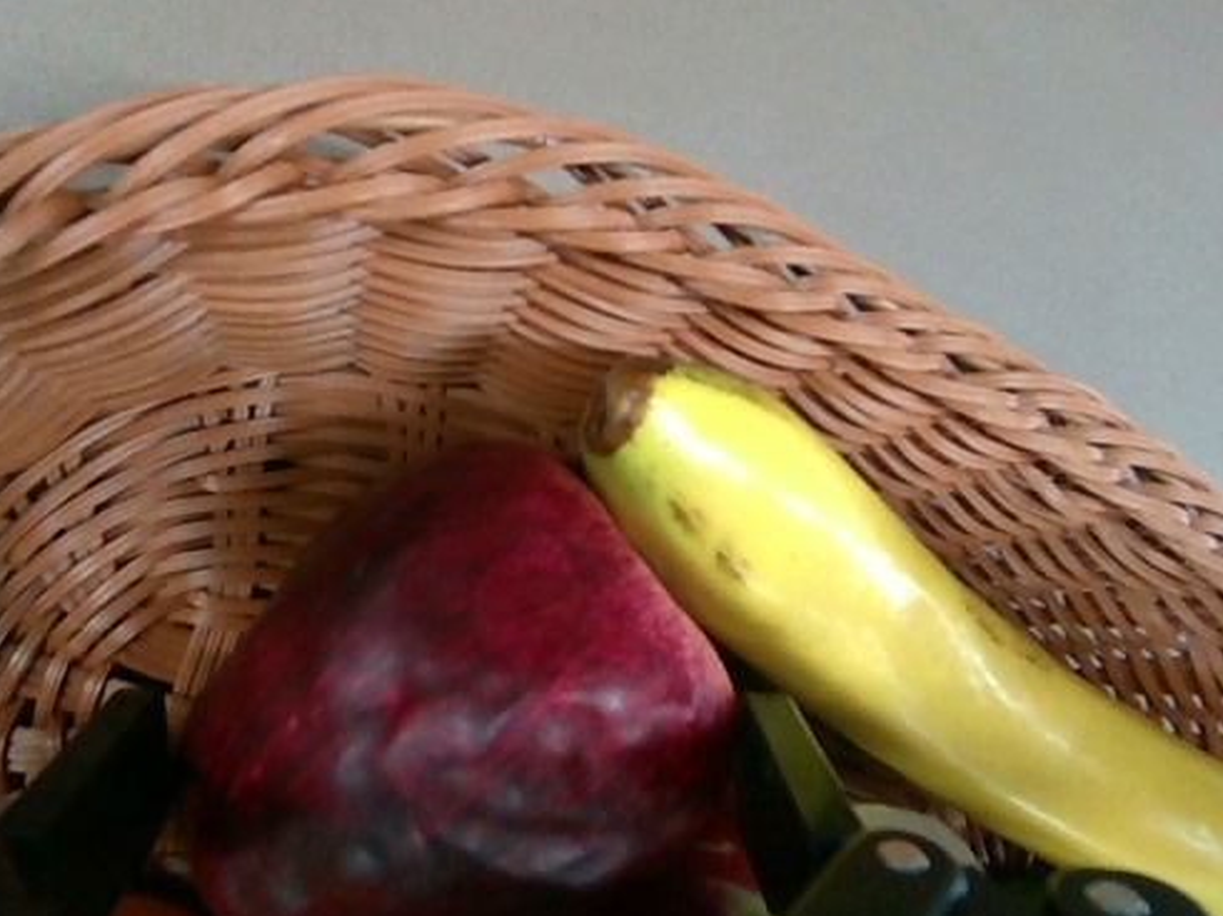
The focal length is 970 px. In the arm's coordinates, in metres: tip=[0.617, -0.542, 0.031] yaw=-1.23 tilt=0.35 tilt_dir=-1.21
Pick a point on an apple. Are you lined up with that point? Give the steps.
Apple: at (460, 700)
Going straight down, the gripper lands at: (453, 748)
Gap right in the picture ~ -0.009 m
Gap up in the picture ~ 0.025 m
Picture right, in the arm's axes = (cos(yaw), sin(yaw)) = (cos(-1.23), sin(-1.23)) = (0.334, -0.942)
Picture up, in the arm's axes = (-sin(yaw), cos(yaw)) = (0.942, 0.334)
Move = gap right * picture right + gap up * picture up = -0.009 * (0.334, -0.942) + 0.025 * (0.942, 0.334) = (0.021, 0.017) m
Goal = tip + move = (0.617, -0.542) + (0.021, 0.017) = (0.638, -0.525) m
Distance to move = sqrt(0.021**2 + 0.017**2) = 0.027 m
Lined up (within 0.02 m)? 0.027 >= 0.02, so no
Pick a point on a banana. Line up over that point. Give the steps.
Banana: at (832, 625)
Going straight down, the gripper lands at: (453, 748)
Gap right in the picture ~ 0.051 m
Gap up in the picture ~ 0.024 m
Picture right, in the arm's axes = (cos(yaw), sin(yaw)) = (cos(-1.23), sin(-1.23)) = (0.334, -0.942)
Picture up, in the arm's axes = (-sin(yaw), cos(yaw)) = (0.942, 0.334)
Move = gap right * picture right + gap up * picture up = 0.051 * (0.334, -0.942) + 0.024 * (0.942, 0.334) = (0.040, -0.040) m
Goal = tip + move = (0.617, -0.542) + (0.040, -0.040) = (0.657, -0.582) m
Distance to move = sqrt(0.040**2 + (-0.040)**2) = 0.057 m
Already lined up (within 0.02 m)? 0.057 >= 0.02, so no
